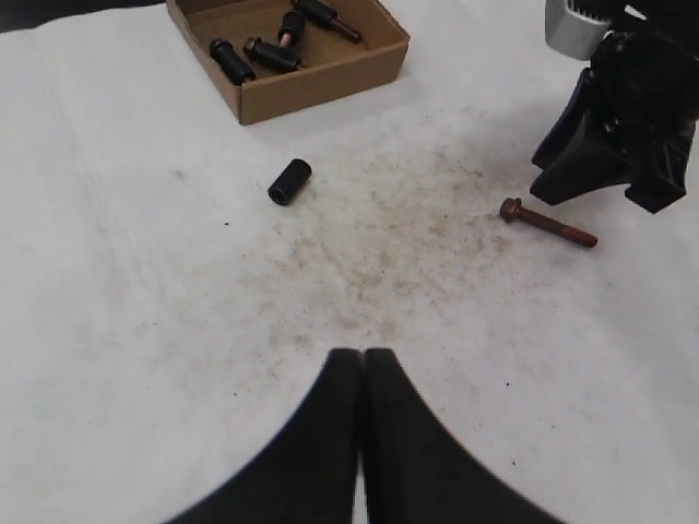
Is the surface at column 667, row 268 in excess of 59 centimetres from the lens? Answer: nope
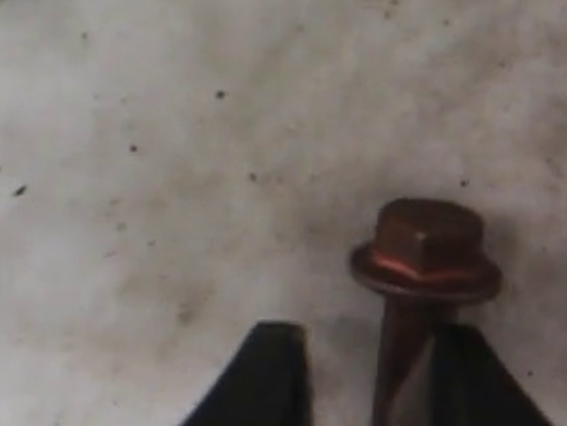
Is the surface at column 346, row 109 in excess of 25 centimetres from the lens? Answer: nope
